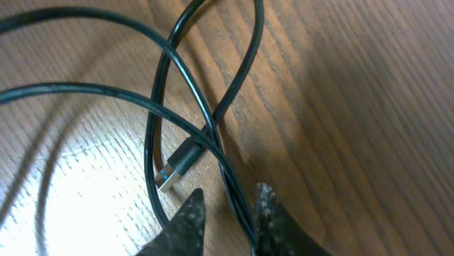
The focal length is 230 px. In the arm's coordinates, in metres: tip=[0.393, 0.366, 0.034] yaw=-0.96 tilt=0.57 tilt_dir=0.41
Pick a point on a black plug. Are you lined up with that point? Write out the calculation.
Black plug: at (176, 169)
Spot straight below the gripper: (216, 196)
Offset right in the picture ≈ -0.022 m
Offset up in the picture ≈ 0.015 m
Picture right, in the arm's axes = (cos(yaw), sin(yaw)) = (cos(-0.96), sin(-0.96)) = (0.574, -0.819)
Picture up, in the arm's axes = (-sin(yaw), cos(yaw)) = (0.819, 0.574)
Move = offset right × picture right + offset up × picture up = -0.022 × (0.574, -0.819) + 0.015 × (0.819, 0.574) = (0.000, 0.027) m
Goal = tip + move = (0.393, 0.366) + (0.000, 0.027) = (0.393, 0.393) m
Distance to move = √(0.000² + 0.027²) = 0.027 m
Lined up (within 0.02 m)? 0.027 ≥ 0.02, so no
